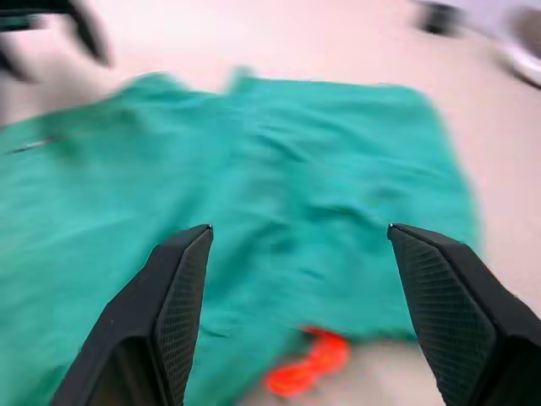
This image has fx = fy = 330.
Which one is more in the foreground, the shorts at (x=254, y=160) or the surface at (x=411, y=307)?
the surface at (x=411, y=307)
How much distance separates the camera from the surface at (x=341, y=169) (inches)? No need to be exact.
11in
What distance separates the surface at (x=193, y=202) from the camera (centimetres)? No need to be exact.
23cm
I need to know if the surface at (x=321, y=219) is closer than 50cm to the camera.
yes
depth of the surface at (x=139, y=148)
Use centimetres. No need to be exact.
27cm
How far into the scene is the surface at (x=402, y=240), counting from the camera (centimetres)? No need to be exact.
9cm
